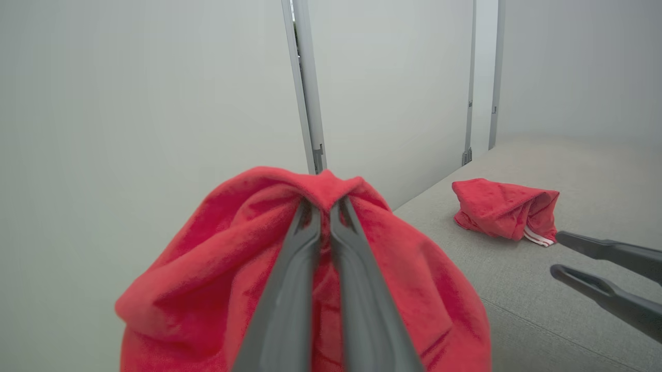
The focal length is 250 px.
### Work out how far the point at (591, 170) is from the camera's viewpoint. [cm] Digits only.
65.9

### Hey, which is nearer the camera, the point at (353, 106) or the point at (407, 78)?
point at (353, 106)

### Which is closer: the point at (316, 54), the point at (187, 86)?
point at (187, 86)

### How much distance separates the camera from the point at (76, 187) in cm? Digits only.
42.3

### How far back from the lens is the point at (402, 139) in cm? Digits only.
105.8

